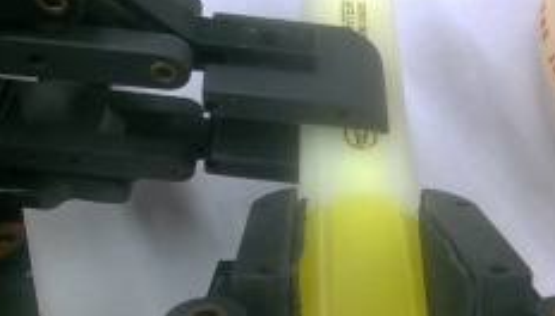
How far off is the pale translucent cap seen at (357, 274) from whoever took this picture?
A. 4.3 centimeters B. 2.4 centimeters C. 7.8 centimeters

C

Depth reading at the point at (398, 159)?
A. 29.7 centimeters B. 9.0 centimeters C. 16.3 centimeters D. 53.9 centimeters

B

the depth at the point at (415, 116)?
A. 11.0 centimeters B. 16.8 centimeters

B

